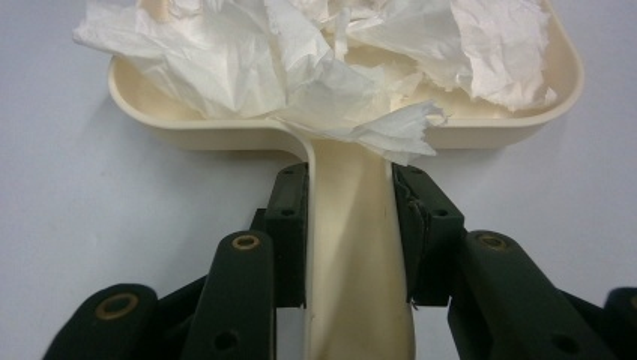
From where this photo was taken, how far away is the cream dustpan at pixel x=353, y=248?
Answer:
9.0cm
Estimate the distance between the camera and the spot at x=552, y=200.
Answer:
13.3cm
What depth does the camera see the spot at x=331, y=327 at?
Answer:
8.0cm
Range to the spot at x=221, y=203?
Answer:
13.5cm
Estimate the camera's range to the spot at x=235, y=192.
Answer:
13.6cm
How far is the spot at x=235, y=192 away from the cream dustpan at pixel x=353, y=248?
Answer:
6.6cm
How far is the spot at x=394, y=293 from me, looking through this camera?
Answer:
8.0cm
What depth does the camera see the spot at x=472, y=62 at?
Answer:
11.5cm
